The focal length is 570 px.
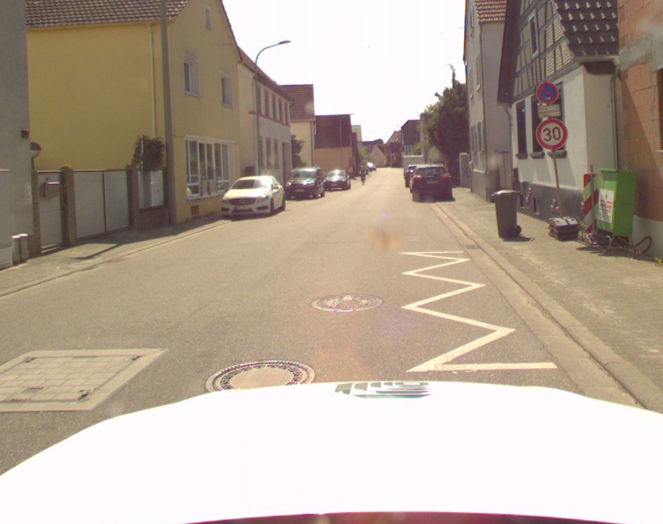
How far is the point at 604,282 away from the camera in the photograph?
22.3 feet

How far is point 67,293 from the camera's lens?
851 cm

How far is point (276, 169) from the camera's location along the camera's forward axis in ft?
113

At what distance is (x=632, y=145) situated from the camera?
895cm

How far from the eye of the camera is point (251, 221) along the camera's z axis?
19213 mm

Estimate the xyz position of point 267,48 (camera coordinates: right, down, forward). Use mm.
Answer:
(-2729, -9039, 23830)

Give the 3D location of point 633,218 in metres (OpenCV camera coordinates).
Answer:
(5.07, -0.72, 9.26)

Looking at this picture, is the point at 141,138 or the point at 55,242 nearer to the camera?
the point at 55,242

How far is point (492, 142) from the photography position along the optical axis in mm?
20879

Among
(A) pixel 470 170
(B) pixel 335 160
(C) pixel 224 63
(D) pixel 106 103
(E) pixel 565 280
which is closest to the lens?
(E) pixel 565 280

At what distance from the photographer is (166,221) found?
1881 cm

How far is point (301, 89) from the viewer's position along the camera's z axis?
200 ft

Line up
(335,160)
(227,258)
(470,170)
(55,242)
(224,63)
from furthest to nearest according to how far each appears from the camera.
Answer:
1. (335,160)
2. (470,170)
3. (224,63)
4. (55,242)
5. (227,258)

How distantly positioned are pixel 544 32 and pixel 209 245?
890 centimetres

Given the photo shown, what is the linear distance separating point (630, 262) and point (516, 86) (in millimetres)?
9058

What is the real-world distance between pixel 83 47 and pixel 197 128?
450 centimetres

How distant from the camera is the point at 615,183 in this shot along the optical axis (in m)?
8.59

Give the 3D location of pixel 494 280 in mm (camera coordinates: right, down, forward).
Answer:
(2160, 223, 7536)

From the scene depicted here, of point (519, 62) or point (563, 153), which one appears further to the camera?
point (519, 62)

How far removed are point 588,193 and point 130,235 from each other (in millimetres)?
11341

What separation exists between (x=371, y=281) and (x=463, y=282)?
3.92 ft

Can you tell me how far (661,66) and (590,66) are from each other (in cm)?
250

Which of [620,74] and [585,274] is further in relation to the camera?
[620,74]
